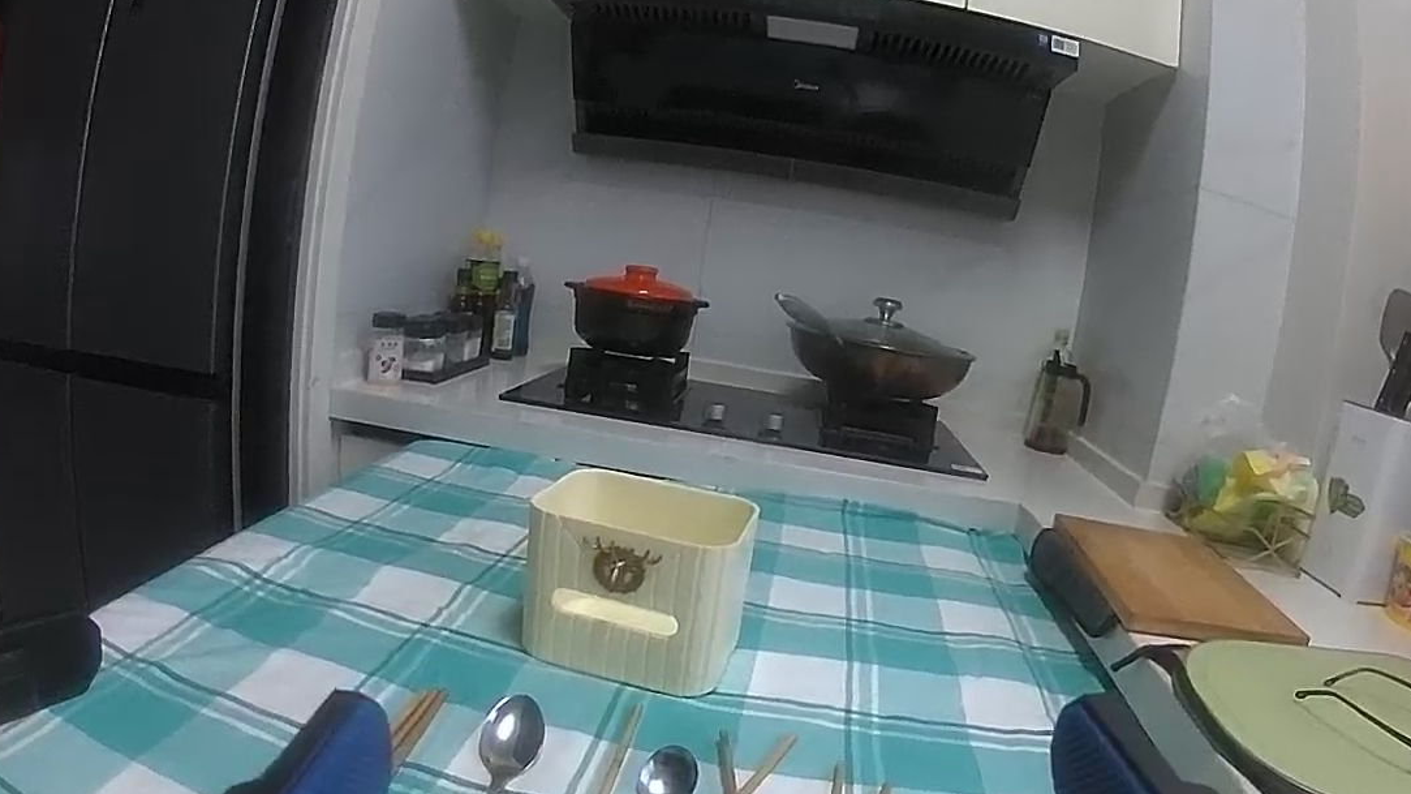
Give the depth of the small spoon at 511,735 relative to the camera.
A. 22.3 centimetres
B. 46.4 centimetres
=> B.
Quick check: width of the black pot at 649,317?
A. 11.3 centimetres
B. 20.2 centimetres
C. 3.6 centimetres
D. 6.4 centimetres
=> B.
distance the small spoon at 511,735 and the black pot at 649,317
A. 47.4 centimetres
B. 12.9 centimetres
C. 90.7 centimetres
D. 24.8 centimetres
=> C.
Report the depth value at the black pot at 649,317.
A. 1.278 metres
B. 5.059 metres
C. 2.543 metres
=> A.
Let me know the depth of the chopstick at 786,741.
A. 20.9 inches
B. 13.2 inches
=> A.
